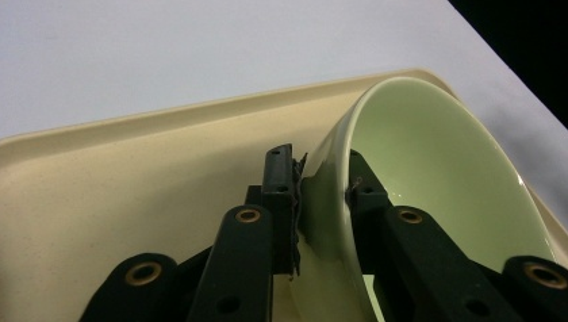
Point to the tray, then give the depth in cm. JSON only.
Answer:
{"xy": [133, 181], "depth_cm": 15.5}

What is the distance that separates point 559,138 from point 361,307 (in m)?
0.465

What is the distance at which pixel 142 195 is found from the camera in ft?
0.504

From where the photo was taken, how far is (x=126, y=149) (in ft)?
0.530

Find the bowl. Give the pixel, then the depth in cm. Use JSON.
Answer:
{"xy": [430, 175], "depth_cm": 18.3}

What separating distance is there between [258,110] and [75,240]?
5.14 inches

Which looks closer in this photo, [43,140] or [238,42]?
[43,140]

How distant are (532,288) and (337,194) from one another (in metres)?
0.043

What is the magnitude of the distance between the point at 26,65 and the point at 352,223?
20.0cm

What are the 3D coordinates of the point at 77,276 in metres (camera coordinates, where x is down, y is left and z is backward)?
(0.051, 0.091, -0.128)

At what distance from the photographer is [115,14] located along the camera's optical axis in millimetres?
208

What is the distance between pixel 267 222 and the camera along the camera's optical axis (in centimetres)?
7.0

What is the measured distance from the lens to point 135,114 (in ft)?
0.532

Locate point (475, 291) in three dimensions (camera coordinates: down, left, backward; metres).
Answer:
(0.022, -0.033, -0.050)

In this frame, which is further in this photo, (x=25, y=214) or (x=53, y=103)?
(x=53, y=103)

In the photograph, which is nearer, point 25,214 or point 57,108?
point 25,214

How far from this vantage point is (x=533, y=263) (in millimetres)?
60

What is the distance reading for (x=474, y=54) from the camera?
41.0 cm

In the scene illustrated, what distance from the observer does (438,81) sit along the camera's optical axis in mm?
311
